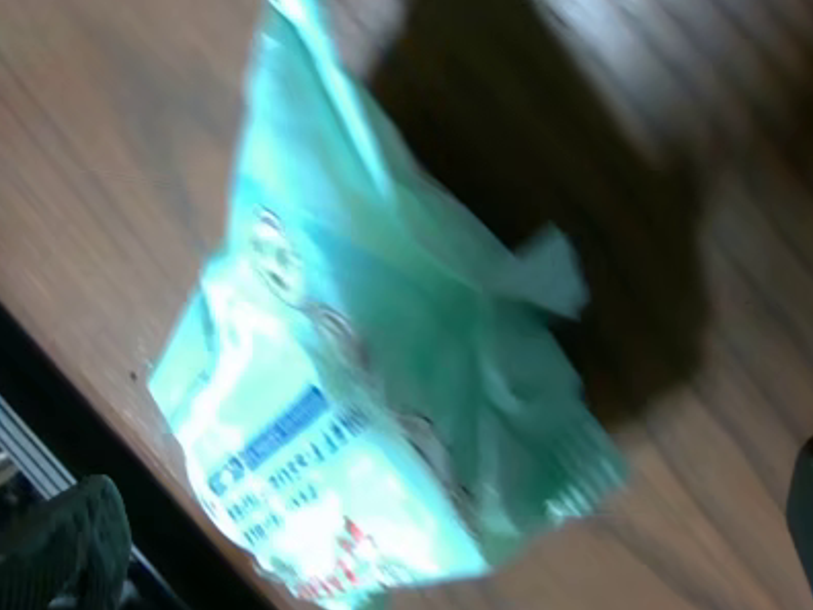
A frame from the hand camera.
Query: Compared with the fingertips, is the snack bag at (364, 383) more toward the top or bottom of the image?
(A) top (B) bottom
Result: A
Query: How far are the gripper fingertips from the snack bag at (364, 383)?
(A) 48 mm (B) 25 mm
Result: B
